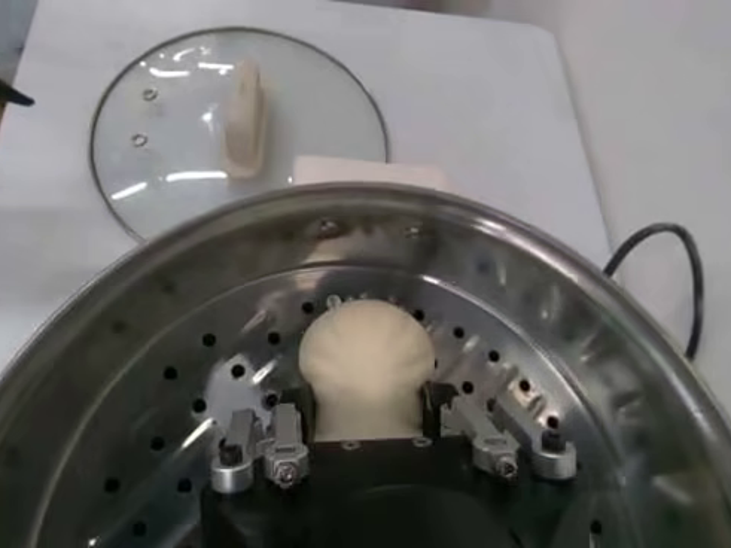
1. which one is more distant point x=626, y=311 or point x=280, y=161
point x=280, y=161
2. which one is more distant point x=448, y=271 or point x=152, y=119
point x=152, y=119
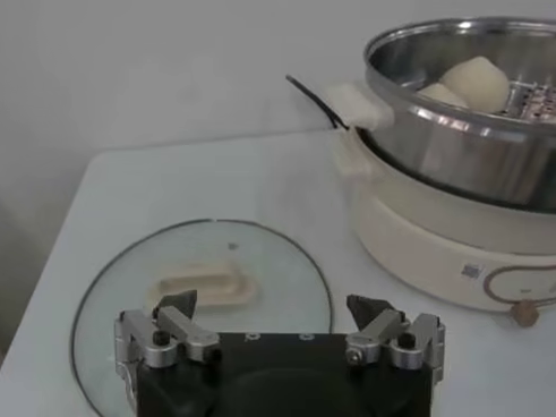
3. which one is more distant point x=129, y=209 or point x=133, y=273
point x=129, y=209
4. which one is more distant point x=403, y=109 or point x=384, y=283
point x=384, y=283
